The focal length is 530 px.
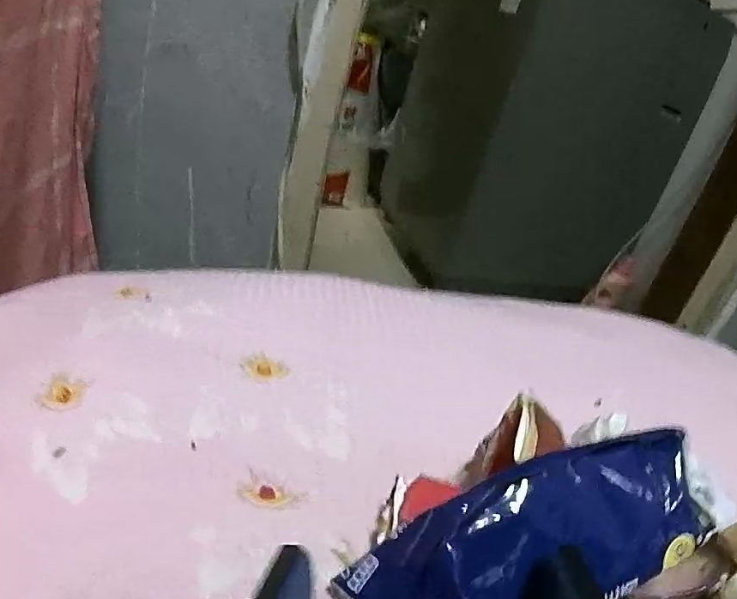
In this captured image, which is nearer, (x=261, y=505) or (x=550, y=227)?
(x=261, y=505)

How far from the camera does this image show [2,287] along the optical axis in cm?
28.3

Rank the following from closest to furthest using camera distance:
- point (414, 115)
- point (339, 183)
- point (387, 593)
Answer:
point (387, 593) → point (414, 115) → point (339, 183)

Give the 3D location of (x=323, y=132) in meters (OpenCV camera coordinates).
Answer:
(-0.051, -0.184, 0.556)

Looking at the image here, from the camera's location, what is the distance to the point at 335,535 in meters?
0.133

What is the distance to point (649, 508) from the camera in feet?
0.386

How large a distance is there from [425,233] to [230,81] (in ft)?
2.513

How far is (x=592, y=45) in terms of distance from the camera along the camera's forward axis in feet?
2.808

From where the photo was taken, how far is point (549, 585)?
0.096 m

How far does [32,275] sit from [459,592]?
36.3 centimetres

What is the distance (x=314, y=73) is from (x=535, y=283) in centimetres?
83.0

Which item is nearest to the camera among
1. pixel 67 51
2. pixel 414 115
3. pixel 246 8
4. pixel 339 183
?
pixel 67 51

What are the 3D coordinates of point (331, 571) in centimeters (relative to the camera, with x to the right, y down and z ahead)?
(-1.1, 7.0, 12.4)

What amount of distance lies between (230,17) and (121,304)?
38.5 centimetres

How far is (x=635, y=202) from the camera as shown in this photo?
1.089 m

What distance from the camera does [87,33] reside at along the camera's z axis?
1.127ft

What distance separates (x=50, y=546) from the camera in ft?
0.347

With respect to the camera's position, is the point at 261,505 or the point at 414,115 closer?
the point at 261,505

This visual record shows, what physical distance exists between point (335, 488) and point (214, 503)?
36 millimetres

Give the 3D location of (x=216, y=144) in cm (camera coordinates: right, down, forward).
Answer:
(-15.9, -16.8, 52.5)

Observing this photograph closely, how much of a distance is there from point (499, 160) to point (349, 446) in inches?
35.90

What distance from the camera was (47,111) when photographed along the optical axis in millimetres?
309
